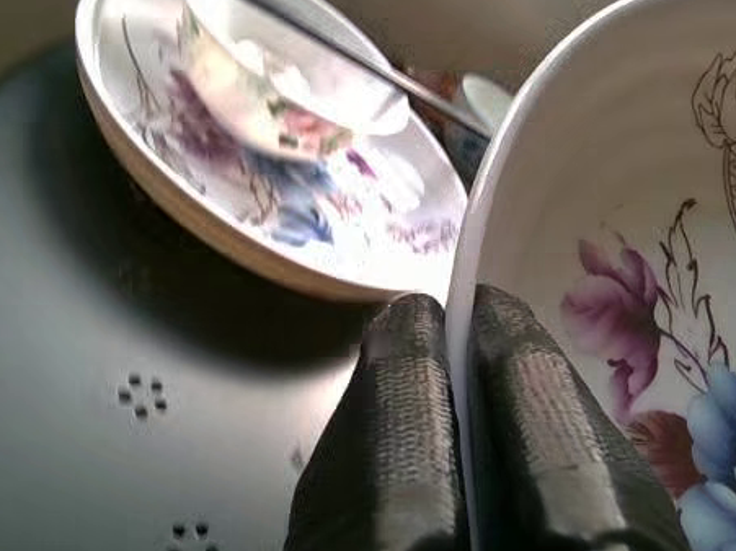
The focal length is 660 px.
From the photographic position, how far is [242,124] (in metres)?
0.318

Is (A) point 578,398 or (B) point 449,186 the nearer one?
(A) point 578,398

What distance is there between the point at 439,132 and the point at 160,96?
0.200 m

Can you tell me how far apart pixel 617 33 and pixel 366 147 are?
29.8cm

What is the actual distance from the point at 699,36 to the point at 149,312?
197mm

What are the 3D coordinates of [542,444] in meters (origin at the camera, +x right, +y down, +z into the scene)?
(0.017, 0.016, 0.062)

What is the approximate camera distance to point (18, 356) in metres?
0.204

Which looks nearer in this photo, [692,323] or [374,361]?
[374,361]

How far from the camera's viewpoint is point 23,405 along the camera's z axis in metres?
0.195

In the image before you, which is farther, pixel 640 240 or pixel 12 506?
pixel 12 506

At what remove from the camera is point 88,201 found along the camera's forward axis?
263mm

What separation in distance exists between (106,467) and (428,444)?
16.4cm

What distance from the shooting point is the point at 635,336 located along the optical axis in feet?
0.432

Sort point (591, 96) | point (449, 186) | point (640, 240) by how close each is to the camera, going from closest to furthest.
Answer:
1. point (591, 96)
2. point (640, 240)
3. point (449, 186)

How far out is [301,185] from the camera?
0.355 meters

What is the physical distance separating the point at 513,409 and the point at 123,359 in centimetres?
18.7

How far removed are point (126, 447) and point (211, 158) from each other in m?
0.157

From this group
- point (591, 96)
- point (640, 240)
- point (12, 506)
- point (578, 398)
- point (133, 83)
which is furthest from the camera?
point (133, 83)

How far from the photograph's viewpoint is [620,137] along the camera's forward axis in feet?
0.440

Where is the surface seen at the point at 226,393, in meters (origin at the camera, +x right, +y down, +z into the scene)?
(-0.052, 0.043, 0.243)

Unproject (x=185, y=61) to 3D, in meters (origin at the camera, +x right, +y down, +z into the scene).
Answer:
(-0.087, -0.102, 0.315)

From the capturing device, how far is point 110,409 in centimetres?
21.0

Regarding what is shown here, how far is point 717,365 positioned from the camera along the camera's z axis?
0.452ft
